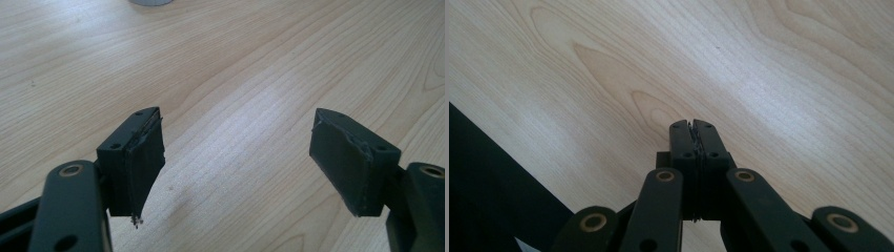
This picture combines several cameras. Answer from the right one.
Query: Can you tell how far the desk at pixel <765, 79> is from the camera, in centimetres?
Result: 16.6 cm
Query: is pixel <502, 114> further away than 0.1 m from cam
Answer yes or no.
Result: yes
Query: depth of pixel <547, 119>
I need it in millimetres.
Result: 176 mm
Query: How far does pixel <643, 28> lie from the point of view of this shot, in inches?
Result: 6.6 in
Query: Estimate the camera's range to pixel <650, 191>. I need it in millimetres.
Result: 65 mm
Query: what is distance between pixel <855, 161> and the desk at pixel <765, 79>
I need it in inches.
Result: 3.5 in
